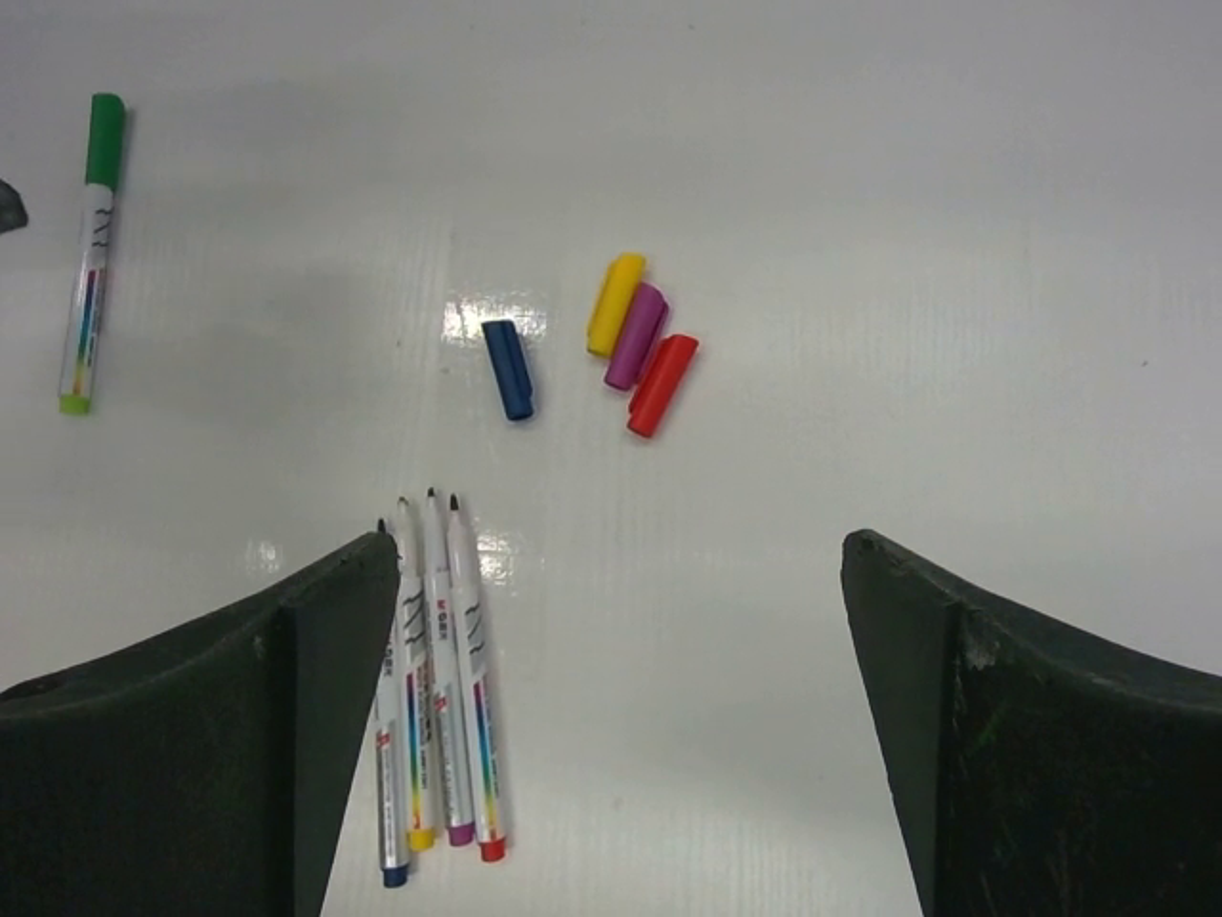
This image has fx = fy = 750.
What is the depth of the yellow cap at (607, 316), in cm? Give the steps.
True span ≈ 4.3 cm
Edge pixels: (593, 354), (632, 253)
Span in the image = √((632 − 593)² + (354 − 253)²) = 108 px
Depth = focal length × true span ÷ span in the image = 750 × 4.3 ÷ 108 = 29.9 cm
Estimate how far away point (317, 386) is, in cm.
30.7
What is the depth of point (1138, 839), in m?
0.065
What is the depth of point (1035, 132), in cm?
29.5
